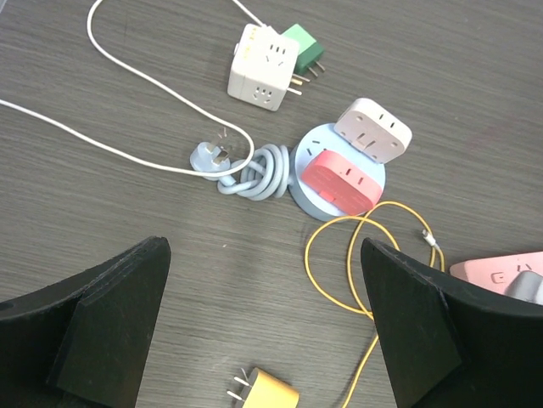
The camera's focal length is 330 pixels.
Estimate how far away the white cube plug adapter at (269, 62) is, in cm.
31.3
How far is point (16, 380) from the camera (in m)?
0.063
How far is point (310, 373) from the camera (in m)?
0.316
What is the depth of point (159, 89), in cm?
34.5
